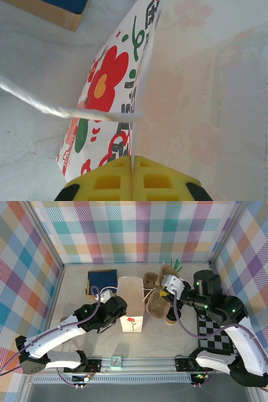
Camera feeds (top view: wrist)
| pixel (63, 107) depth estimate | 31.9 cm |
| pixel (123, 8) camera distance | 43.0 cm |
| shallower of pixel (63, 66) and pixel (11, 150) | Pixel (11, 150) |
| pixel (17, 157) or pixel (45, 48) farther away | Pixel (45, 48) |
| measured depth of pixel (57, 58) | 32.8 cm |
